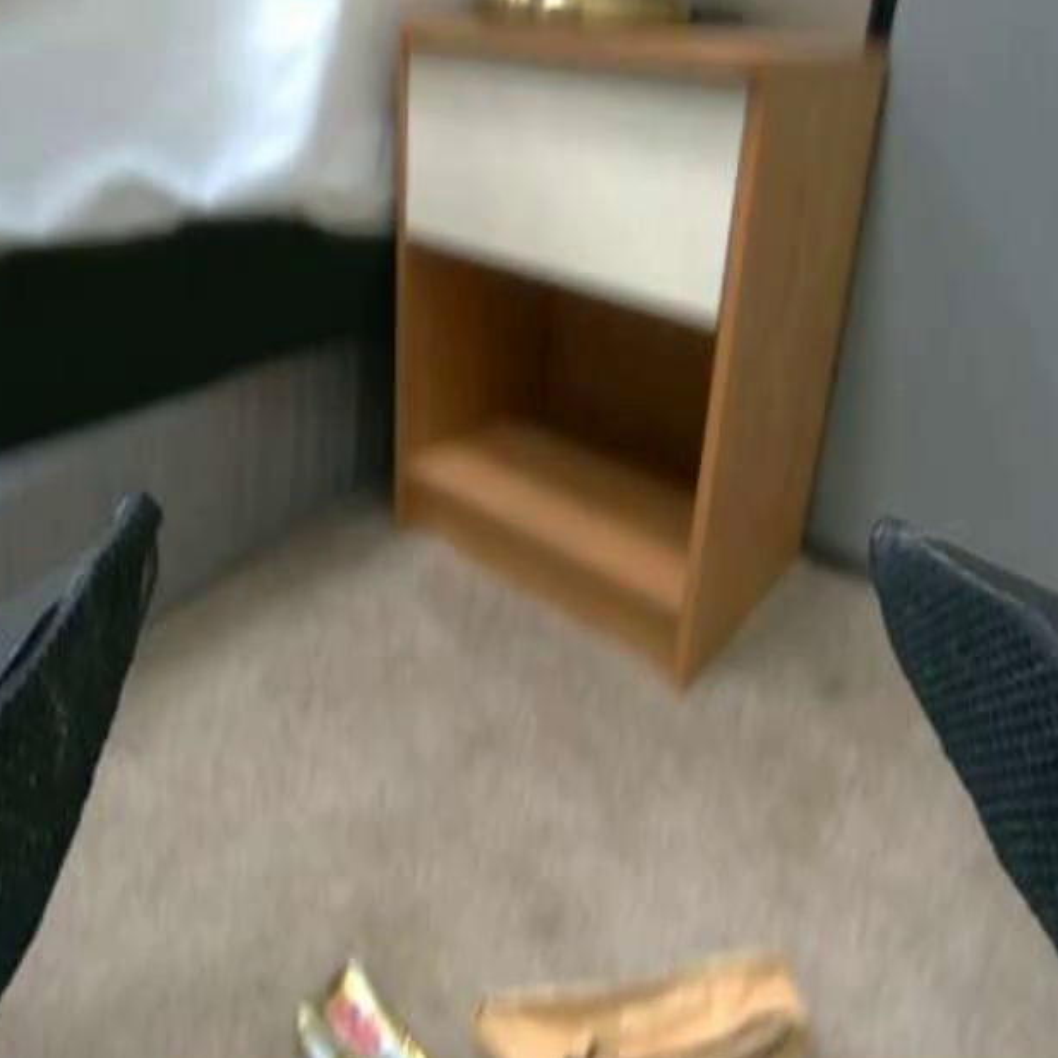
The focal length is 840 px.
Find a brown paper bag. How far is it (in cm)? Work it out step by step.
Position in the image: (726, 1021)
Endpoints: (475, 1021), (806, 1021)
Size in the image = 806 − 475 = 331 px
True size ≈ 19.2 cm
Depth = focal length × true size / size in the image = 840 × 19.2 / 331 = 48.7 cm
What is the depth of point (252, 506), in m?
0.938
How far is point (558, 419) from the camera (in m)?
1.176
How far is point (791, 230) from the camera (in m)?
0.734
